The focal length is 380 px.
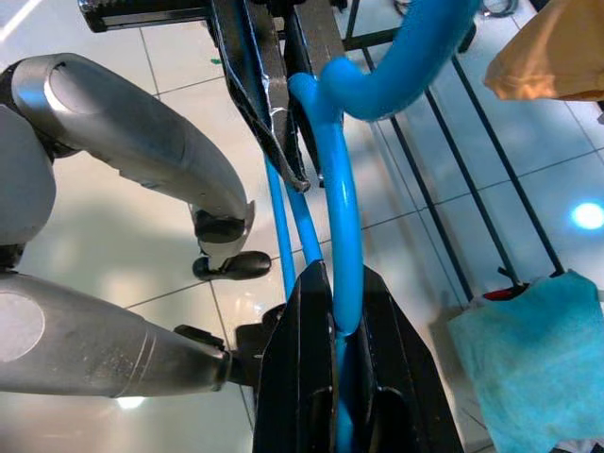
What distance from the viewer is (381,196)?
0.950m

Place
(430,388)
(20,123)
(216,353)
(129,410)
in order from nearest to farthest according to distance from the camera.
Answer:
(430,388) < (20,123) < (216,353) < (129,410)

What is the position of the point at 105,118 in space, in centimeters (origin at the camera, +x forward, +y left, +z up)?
(37.6, 19.3, 10.2)

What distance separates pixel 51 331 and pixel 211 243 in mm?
314

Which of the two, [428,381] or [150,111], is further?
[150,111]

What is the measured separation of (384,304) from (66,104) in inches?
15.01

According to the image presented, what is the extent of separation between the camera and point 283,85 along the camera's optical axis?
9.8 centimetres

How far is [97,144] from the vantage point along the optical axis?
385 mm

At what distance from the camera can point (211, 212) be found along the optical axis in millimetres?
553

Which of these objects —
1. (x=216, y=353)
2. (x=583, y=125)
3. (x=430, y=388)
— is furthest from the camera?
(x=583, y=125)

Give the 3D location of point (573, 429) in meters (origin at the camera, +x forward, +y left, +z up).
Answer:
(0.631, -0.458, -0.348)

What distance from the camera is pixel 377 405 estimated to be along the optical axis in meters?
0.067

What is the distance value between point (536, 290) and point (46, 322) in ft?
2.661

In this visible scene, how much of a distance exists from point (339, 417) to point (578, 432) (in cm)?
78.4

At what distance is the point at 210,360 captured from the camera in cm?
53.2

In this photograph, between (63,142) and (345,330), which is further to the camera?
(63,142)

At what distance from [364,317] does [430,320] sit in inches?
34.09

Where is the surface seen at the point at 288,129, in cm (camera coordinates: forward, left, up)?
(9.7, 0.3, 2.3)

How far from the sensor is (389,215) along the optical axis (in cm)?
93.7

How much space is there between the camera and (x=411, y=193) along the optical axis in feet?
3.126

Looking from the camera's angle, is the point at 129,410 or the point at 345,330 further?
the point at 129,410

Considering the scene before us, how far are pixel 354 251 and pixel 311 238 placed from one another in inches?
1.30

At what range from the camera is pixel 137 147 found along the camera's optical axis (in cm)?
40.7
